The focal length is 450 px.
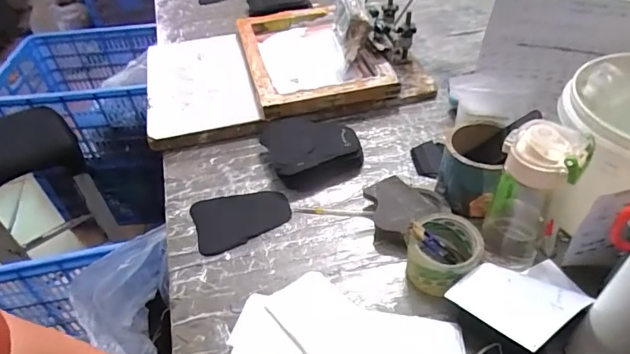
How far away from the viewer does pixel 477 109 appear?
2.263 feet

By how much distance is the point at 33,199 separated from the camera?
1549 mm

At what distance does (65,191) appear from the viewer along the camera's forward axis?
151.3 centimetres

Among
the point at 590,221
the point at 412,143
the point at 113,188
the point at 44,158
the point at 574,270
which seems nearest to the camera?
the point at 590,221

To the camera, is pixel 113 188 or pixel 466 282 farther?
pixel 113 188

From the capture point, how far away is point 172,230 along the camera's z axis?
69.4cm

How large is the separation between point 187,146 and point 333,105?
0.28 metres

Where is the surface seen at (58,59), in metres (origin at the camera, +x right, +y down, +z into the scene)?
(-0.886, -0.406, 1.570)

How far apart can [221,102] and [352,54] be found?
274 mm

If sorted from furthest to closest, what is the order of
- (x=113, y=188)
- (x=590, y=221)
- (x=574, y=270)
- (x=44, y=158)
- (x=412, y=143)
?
(x=113, y=188), (x=44, y=158), (x=412, y=143), (x=574, y=270), (x=590, y=221)

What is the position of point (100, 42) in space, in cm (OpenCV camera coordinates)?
(-75.1, -47.2, 159.1)

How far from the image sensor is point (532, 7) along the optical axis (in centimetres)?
61.3

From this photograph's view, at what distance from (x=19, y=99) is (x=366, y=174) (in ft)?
3.54

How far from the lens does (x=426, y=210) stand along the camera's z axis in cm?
65.1

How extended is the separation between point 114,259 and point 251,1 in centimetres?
74.3

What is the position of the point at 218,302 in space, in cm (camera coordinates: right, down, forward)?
(-12.8, 16.6, 60.0)

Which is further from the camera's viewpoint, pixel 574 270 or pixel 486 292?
pixel 574 270

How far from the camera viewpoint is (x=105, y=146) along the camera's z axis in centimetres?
141.0

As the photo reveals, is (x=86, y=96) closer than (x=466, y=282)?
No

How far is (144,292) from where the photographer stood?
0.94 meters

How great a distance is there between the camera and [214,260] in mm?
645

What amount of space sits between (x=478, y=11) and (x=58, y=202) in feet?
4.70

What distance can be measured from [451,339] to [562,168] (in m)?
0.23
